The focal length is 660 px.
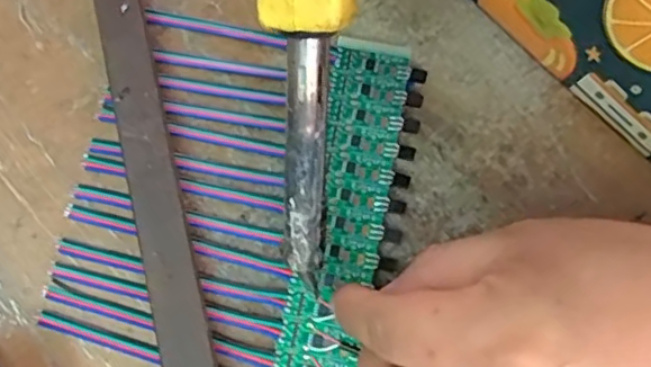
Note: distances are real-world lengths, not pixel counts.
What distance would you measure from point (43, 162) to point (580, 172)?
0.759ft

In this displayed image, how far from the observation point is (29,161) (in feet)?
0.881

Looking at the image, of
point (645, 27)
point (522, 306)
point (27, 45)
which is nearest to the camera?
point (522, 306)

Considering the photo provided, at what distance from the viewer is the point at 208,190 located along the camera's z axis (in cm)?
27.6

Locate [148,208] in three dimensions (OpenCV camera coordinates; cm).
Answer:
(-7.0, 1.0, 25.5)

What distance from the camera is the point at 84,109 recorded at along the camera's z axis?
276mm

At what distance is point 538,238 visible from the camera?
216mm

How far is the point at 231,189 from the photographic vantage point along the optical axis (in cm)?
27.7

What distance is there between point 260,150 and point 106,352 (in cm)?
10.4

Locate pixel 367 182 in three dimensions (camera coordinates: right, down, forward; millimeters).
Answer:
(17, 0, 279)

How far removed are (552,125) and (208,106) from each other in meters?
0.152

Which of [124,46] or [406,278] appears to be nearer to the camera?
[406,278]

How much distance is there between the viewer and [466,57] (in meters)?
0.304

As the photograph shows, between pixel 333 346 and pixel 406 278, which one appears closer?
pixel 406 278

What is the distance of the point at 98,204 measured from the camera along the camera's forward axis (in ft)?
0.881

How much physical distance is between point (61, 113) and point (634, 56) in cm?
23.3

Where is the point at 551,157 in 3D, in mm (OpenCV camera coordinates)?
(97, -12, 297)

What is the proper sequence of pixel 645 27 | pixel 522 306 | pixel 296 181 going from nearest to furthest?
pixel 522 306
pixel 296 181
pixel 645 27

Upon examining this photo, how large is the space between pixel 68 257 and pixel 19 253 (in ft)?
0.065

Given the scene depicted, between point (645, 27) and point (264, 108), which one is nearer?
point (645, 27)

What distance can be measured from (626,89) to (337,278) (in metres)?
0.138

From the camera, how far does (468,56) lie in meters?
0.304

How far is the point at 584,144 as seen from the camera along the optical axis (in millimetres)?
301
